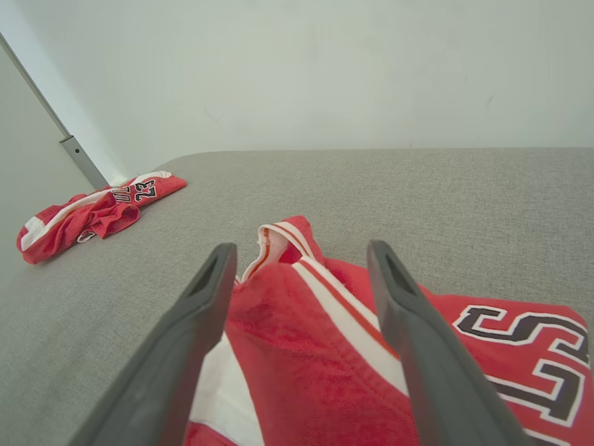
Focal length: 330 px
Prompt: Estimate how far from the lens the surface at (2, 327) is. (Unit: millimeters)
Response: 379 millimeters.

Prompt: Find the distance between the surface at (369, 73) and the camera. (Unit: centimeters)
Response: 53.4 centimeters.

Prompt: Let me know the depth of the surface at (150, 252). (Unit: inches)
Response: 14.7 inches.

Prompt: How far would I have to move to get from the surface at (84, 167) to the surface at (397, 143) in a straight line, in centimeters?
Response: 98.8 centimeters.

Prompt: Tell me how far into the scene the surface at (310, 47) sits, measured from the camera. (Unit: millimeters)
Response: 560 millimeters.

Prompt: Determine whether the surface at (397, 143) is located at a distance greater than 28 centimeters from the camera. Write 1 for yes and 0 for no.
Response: 1

